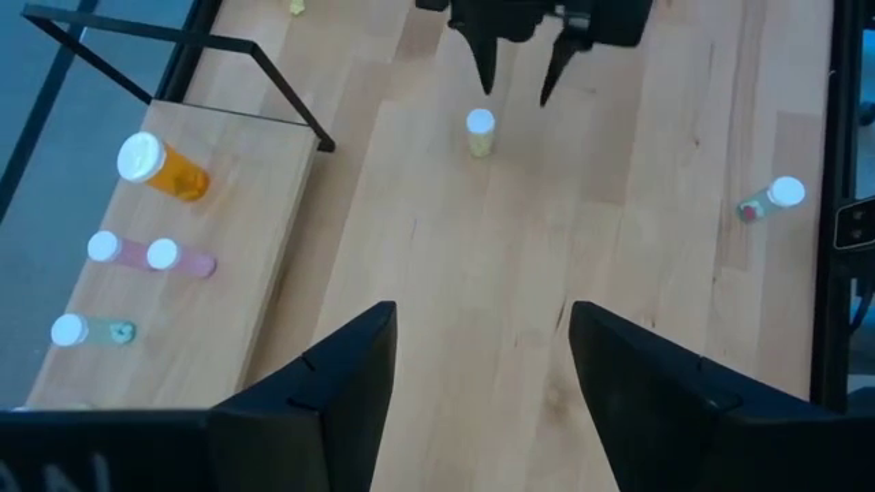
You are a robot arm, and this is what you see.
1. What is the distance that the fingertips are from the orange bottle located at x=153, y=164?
38.7 cm.
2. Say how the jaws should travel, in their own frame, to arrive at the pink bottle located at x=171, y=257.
Left 23.9 cm, down 7.8 cm and forward 25.0 cm.
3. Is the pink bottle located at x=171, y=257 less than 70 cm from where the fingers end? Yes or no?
yes
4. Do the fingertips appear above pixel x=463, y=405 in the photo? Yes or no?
Yes.
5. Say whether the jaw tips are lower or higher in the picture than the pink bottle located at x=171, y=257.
Lower.
